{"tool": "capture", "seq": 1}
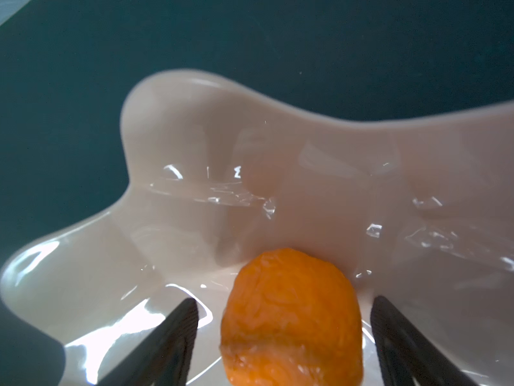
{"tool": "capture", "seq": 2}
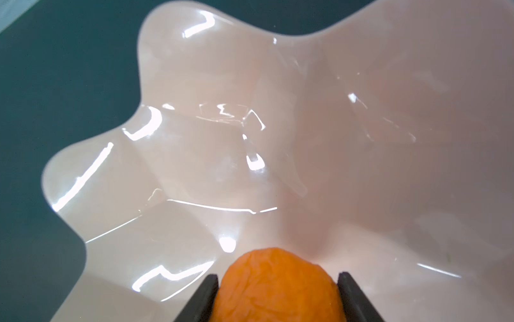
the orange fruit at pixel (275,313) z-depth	0.07 m
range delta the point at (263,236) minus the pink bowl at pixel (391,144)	0.05 m
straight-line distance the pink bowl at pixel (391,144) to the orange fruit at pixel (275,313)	0.08 m
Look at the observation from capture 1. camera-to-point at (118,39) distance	0.16 m
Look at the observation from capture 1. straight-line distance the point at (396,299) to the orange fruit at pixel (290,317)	0.05 m
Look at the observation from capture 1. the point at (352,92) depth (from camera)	0.10 m
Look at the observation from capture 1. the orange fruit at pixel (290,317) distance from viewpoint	0.07 m
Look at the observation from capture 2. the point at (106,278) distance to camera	0.14 m
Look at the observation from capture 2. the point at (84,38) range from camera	0.21 m
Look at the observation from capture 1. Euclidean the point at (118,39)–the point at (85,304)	0.15 m
